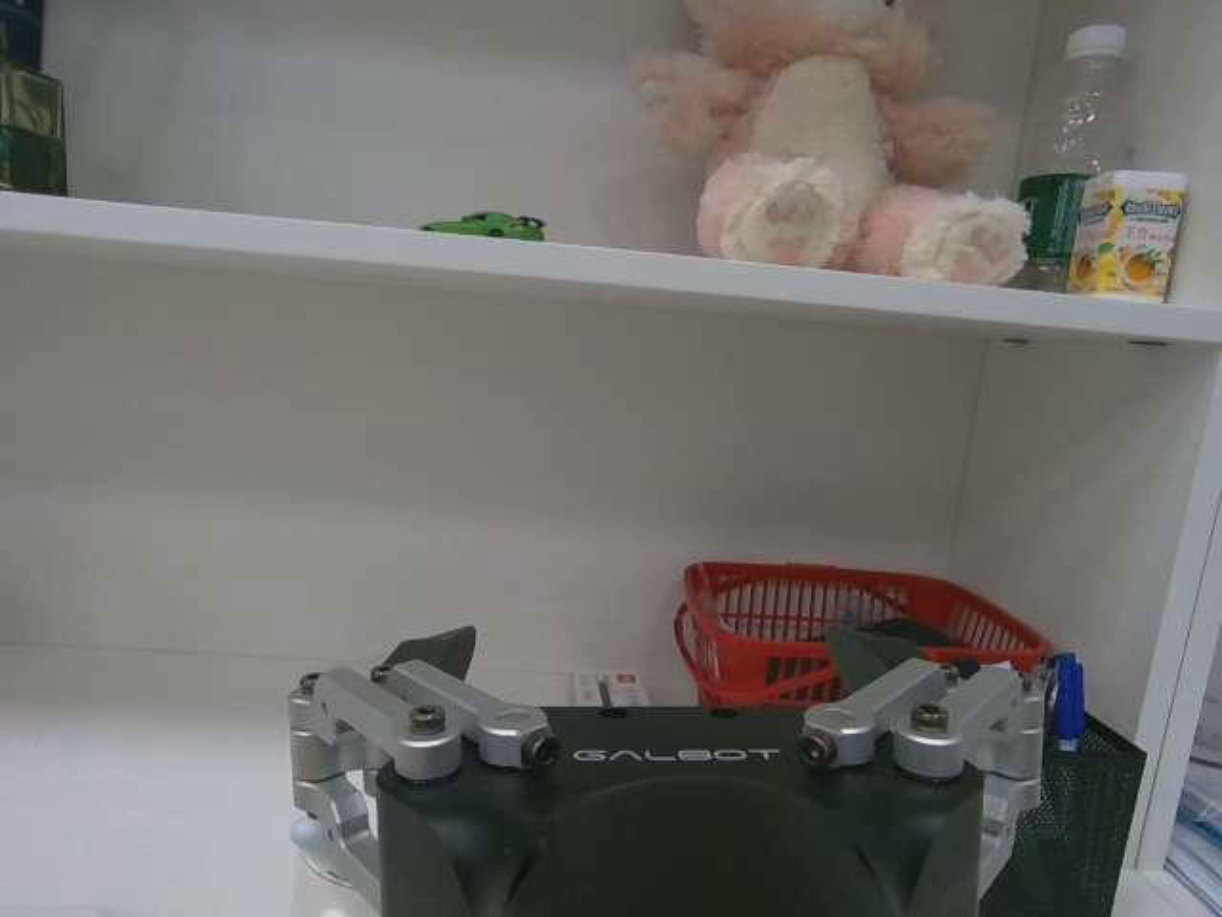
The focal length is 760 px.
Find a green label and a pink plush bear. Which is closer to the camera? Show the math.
Green label: pixel (1051, 199), depth ≈ 49.2 cm
Pink plush bear: pixel (829, 211), depth ≈ 41.6 cm
Comparison: 41.6 < 49.2
Closer to the camera: pink plush bear
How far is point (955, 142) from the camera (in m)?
0.514
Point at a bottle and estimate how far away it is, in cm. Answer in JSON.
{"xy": [1075, 119], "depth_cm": 49.0}
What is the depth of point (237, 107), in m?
0.580
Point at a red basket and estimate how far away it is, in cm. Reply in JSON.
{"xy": [736, 640], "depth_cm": 49.9}
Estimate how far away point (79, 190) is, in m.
0.585
